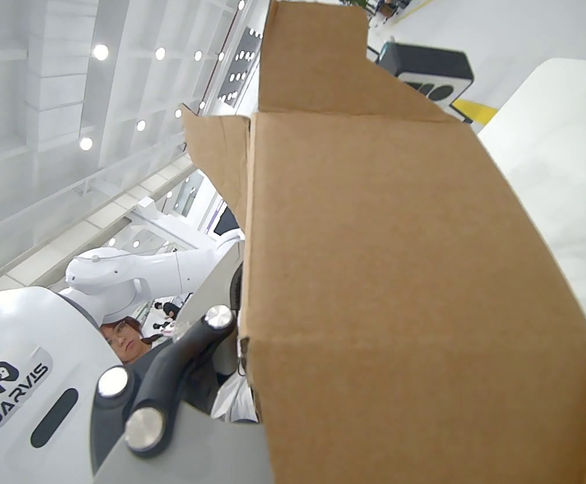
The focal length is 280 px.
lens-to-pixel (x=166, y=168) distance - 6.1 m.
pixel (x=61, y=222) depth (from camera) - 4.3 m.
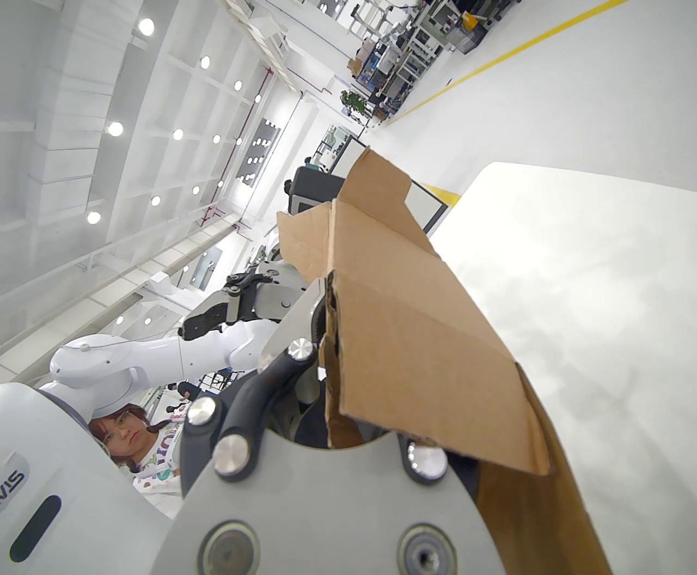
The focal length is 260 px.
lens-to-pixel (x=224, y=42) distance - 4.1 m.
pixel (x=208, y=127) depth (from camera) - 5.1 m.
